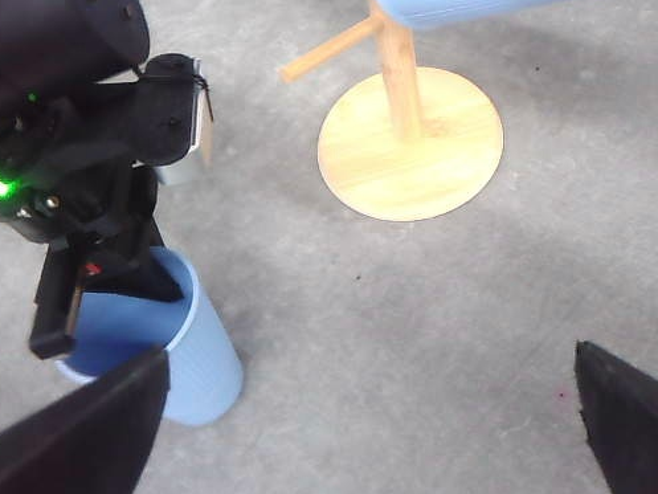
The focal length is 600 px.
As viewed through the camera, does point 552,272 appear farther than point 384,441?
Yes

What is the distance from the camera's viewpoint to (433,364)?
400 millimetres

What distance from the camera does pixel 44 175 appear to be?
0.813 ft

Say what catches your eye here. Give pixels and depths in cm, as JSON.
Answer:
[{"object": "wooden peg stand", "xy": [411, 143], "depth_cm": 47.4}]

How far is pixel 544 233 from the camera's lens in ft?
1.400

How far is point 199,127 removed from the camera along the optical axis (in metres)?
0.252

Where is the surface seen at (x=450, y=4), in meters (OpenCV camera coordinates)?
(0.058, -0.115, 0.278)

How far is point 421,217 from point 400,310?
0.249 feet

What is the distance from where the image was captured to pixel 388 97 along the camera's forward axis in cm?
44.2

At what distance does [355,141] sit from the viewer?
0.488 m

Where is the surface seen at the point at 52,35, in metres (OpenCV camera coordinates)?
(-0.093, -0.072, 0.207)

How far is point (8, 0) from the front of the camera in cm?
20.1

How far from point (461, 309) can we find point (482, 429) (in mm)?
81

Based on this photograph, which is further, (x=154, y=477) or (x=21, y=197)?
(x=154, y=477)

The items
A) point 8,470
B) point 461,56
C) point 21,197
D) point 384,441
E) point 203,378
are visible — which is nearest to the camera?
point 8,470

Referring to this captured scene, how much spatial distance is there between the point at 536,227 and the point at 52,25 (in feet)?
1.109

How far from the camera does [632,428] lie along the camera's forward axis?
0.322ft

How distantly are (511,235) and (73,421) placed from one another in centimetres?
38.1
